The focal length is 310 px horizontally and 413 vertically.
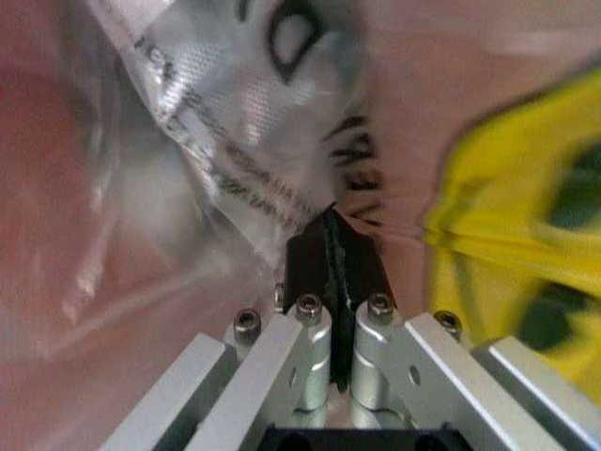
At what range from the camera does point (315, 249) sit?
11.7 cm

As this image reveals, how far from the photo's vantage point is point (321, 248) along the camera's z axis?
4.61 inches
